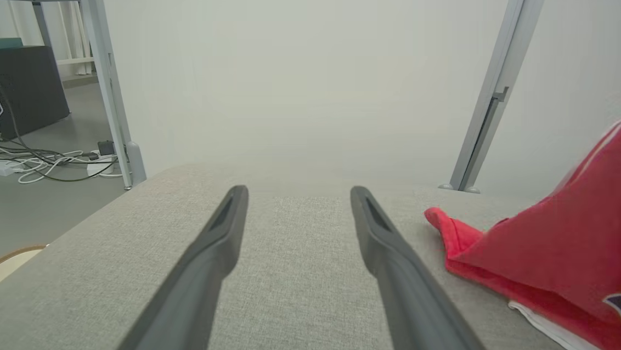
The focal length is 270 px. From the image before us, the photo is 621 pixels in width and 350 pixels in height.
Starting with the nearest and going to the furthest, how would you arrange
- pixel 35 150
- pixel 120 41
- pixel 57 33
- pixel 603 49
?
pixel 603 49 → pixel 120 41 → pixel 35 150 → pixel 57 33

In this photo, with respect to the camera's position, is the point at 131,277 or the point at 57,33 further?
the point at 57,33

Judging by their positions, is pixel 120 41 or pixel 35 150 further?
pixel 35 150

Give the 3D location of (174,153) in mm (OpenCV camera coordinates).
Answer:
(-428, -68, 838)

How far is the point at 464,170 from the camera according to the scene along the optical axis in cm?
70.6

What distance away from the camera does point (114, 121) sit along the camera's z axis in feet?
2.798

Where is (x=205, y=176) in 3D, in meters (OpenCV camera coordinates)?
(-0.171, 0.002, 0.439)

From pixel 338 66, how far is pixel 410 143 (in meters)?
0.265

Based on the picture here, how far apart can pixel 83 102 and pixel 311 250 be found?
103.69 inches

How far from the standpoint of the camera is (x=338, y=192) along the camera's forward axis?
0.400 meters

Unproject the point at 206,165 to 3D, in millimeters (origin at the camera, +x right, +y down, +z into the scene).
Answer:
(-195, -18, 502)

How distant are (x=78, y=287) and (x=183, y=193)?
0.170 metres

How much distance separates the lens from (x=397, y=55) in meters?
0.612

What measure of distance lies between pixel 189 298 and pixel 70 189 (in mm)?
1298

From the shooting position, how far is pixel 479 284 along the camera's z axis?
251mm

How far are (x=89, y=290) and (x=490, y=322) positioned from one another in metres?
0.346

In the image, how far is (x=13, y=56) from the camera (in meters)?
1.306

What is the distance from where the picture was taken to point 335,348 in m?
0.195

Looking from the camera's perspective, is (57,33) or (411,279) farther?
(57,33)

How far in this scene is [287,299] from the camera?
229mm

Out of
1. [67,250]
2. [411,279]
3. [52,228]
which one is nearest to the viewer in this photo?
[411,279]

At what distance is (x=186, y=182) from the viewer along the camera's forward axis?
419 millimetres

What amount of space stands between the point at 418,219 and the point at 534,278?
142mm
